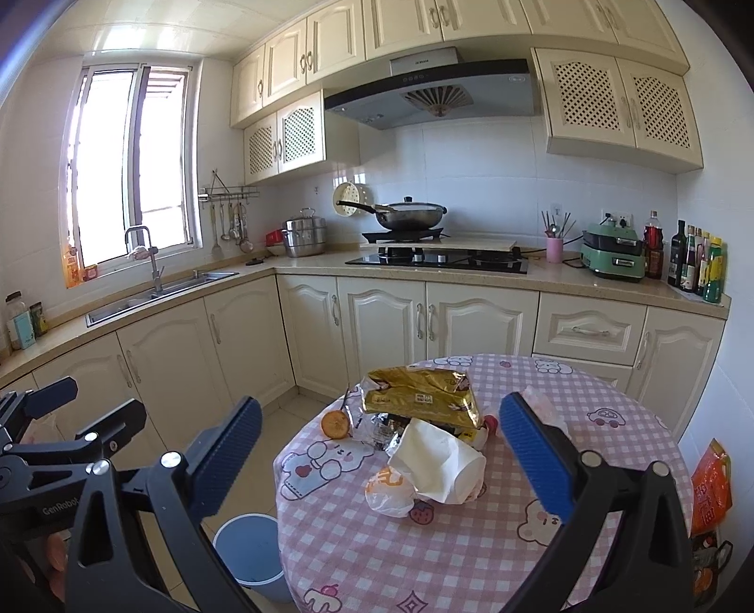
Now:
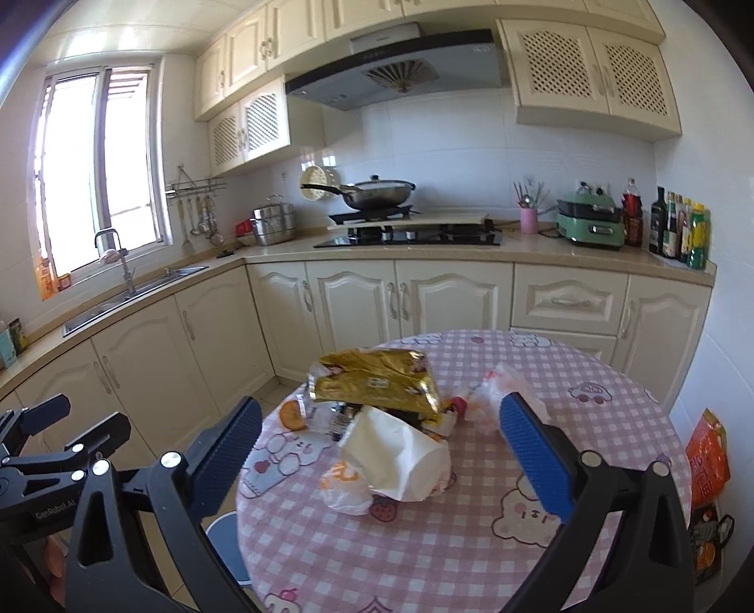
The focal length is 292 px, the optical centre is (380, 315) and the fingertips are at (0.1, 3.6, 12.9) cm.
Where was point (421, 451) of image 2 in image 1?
[465, 459]
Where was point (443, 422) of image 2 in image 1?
[476, 437]
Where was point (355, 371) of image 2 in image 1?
[401, 387]
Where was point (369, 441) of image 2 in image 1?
[417, 450]
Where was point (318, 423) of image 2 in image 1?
[363, 433]
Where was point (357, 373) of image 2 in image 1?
[404, 388]
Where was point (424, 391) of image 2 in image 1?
[466, 408]
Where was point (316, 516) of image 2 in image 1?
[358, 518]
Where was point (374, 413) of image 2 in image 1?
[422, 425]
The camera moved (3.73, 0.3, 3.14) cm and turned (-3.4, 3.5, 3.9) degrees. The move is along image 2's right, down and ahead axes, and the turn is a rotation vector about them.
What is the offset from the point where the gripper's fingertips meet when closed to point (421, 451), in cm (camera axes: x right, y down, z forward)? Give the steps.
Match in image 1: (465, 459)
Lens distortion: too large to triangulate
Estimated depth ≈ 20.5 cm
Right of the camera ≈ 3.2 cm
Down from the camera ≈ 10.4 cm
From the fingertips = (right, down, depth) − fingertips = (3.2, 10.4, 20.5) − (0.1, 3.6, 12.9) = (3.1, 6.8, 7.6) cm
Would closing now pinch that exact spot? no
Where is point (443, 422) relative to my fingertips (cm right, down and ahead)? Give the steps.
Match in image 1: (476, 437)
Lens distortion: too large to triangulate
Estimated depth ≈ 31.2 cm
Right of the camera ≈ 7.2 cm
Down from the camera ≈ 12.2 cm
From the fingertips = (right, down, depth) − fingertips = (7.2, 12.2, 31.2) − (0.1, 3.6, 12.9) = (7.1, 8.6, 18.3) cm
Would closing now pinch that exact spot? no
